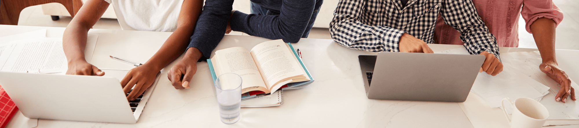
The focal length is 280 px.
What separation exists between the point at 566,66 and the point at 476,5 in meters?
0.34

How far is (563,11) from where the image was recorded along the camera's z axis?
3.15 meters

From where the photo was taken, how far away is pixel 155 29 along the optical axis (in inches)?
43.9

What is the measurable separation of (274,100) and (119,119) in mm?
332

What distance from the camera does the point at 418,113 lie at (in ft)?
2.19

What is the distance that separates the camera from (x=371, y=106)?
69 centimetres

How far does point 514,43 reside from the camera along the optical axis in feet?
4.06

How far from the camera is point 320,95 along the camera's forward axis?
0.72 meters

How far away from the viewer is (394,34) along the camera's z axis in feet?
2.90

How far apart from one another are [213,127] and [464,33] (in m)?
0.96

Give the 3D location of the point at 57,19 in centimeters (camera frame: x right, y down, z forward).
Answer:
(-195, -38, 239)

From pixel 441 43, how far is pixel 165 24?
45.7 inches

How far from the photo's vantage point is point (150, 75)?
28.6 inches

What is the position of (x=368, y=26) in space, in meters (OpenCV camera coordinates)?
(0.27, -0.13, 0.97)

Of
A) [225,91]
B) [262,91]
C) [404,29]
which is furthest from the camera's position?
[404,29]

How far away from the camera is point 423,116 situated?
0.66 m

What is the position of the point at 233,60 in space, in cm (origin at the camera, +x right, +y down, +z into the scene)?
(-15, -1, 77)

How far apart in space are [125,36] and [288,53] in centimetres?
57

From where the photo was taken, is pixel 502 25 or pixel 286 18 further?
pixel 502 25

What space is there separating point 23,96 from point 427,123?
0.84 metres

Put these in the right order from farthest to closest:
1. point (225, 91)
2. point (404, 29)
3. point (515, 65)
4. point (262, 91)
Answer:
point (404, 29) → point (515, 65) → point (262, 91) → point (225, 91)

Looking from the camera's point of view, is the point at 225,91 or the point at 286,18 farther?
the point at 286,18

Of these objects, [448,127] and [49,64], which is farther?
[49,64]
